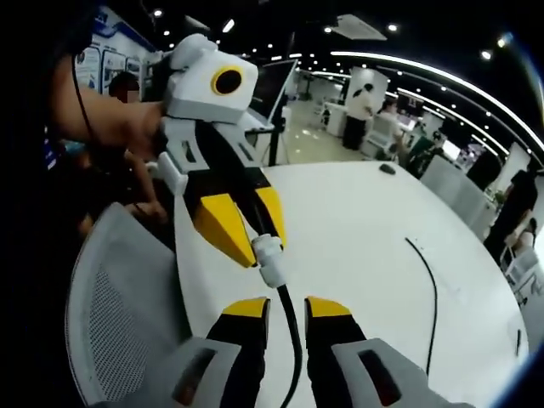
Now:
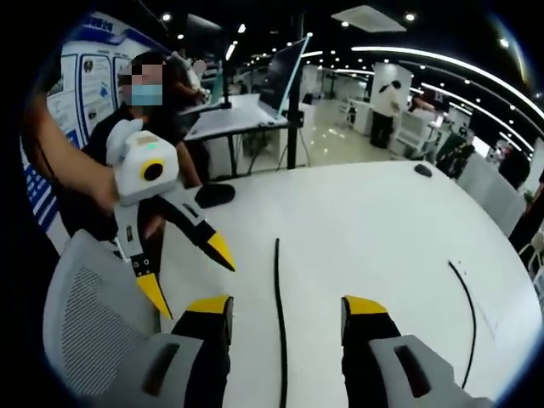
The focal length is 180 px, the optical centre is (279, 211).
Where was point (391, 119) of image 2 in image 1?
[364, 122]
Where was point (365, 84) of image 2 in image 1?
[340, 87]
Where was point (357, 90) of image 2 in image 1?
[332, 92]
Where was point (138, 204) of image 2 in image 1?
moved
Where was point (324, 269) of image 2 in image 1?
[306, 238]
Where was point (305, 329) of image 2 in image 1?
[298, 279]
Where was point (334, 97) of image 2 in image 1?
[309, 98]
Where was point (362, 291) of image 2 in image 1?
[336, 253]
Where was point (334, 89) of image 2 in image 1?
[309, 91]
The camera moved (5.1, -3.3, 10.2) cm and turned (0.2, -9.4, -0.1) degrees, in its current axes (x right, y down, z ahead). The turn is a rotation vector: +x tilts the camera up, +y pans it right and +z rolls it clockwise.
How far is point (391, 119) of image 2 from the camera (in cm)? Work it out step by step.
In image 1: (364, 122)
Lens distortion: too large to triangulate
Depth by eye ≈ 250.0 cm
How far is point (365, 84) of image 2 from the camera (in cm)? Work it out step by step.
In image 1: (340, 87)
Lens distortion: too large to triangulate
Depth by eye ≈ 418.9 cm
